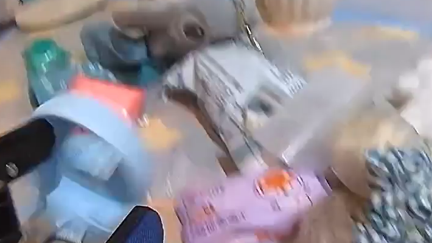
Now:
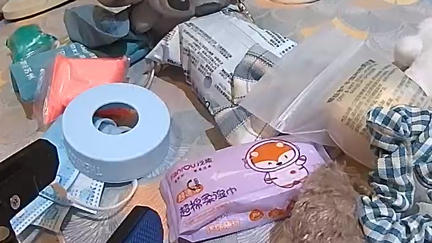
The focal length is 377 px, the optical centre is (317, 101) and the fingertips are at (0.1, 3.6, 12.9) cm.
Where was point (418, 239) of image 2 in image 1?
out of view
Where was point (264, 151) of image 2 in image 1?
[272, 181]
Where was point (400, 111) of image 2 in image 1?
[395, 152]
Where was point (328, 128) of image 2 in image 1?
[331, 163]
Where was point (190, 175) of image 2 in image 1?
[204, 199]
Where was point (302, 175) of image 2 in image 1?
[306, 204]
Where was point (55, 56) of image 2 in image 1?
[74, 75]
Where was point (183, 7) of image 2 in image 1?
[198, 37]
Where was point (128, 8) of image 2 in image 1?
[146, 34]
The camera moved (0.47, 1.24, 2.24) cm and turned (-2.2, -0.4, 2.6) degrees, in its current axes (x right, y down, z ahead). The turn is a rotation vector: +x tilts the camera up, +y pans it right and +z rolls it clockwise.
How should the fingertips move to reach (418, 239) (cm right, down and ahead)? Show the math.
Match in image 1: out of view, so can't triangulate
Depth by eye ≈ 14.0 cm
Right of the camera ≈ 4.1 cm
Down from the camera ≈ 5.5 cm
From the fingertips = (right, down, depth) - fingertips = (4.1, 5.5, 14.0) - (0.1, 3.6, 12.9) = (4.0, 1.9, 1.1) cm
Is that point where the fingertips would close? no
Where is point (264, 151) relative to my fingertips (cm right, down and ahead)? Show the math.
Match in image 1: (272, 181)
Lens distortion: small
Corrected for the turn = (272, 181) rotated by (2.2, 0.4, -2.6) degrees = (278, 168)
Disparity in y = 168 - 151 = 17 px
Pixels from centre = 168 - 101 = 67 px
Depth = (focal length × move down - pixels from centre × move ahead) / disparity = (377 × 1.24 - 67 × 2.24) / 17 = (467.48 - 150.08) / 17 = 317.4 / 17 = 18.7 cm
Right of the camera = (x - centre x) × depth / focal length = (264 - 317) × 18.7 / 377 = -2.6 cm
Down from the camera = (y - centre y) × depth / focal length = (151 - 101) × 18.7 / 377 = 2.5 cm
From the fingertips = (right, down, depth) - fingertips = (-2.6, 2.5, 18.7) - (0.1, 3.6, 12.9) = (-2.7, -1.1, 5.8) cm
Is that point where the fingertips would close? no
